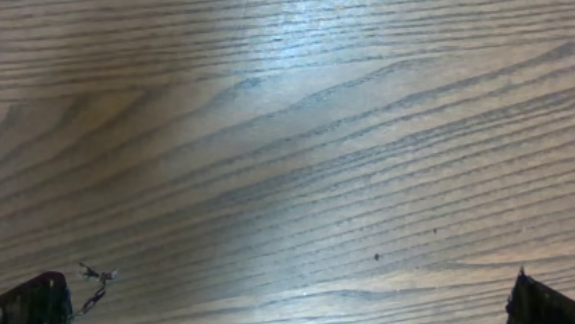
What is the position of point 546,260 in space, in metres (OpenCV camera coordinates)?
(0.159, 0.060, 0.274)

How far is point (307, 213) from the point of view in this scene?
0.818 feet

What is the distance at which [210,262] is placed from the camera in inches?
9.78

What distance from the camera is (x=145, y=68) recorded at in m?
0.223

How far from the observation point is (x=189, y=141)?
23.3 cm

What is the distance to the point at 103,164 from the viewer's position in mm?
230

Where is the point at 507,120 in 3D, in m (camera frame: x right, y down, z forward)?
(0.125, -0.024, 0.251)

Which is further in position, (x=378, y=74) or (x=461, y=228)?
(x=461, y=228)

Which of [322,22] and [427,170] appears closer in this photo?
[322,22]

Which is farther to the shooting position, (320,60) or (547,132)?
(547,132)

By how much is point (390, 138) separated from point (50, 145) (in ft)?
0.575

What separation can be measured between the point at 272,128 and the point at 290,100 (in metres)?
0.017

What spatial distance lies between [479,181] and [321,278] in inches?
4.19

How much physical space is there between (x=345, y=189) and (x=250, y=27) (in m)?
0.100

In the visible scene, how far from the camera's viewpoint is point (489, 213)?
0.263 meters

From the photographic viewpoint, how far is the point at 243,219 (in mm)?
245

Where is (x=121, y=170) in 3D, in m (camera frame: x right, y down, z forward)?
(-0.084, 0.004, 0.232)

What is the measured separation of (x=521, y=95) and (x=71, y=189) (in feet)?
0.812

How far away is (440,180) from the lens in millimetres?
254

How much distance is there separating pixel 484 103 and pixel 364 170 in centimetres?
7.7

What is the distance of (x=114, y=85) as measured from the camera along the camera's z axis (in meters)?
0.223
